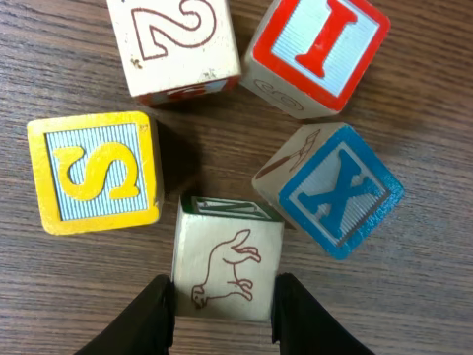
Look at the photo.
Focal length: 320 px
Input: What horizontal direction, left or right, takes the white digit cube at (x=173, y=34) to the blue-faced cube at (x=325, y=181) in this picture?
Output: right
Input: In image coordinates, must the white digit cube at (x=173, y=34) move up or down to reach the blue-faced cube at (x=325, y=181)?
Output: down
